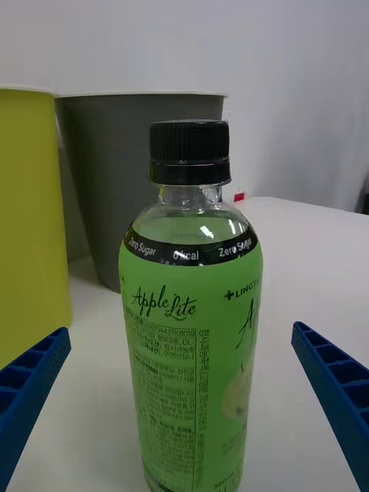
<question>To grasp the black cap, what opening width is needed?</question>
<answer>2.9 cm.</answer>
